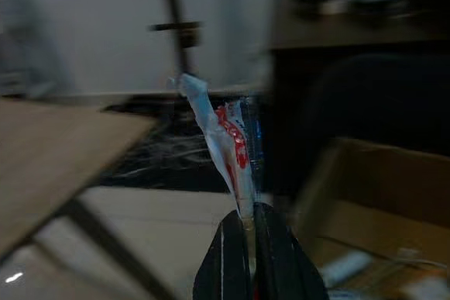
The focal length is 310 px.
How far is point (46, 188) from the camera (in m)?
0.429
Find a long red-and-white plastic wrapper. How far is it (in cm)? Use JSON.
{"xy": [222, 127], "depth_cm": 11.6}
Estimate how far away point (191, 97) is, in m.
0.124
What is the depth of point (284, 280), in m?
0.072
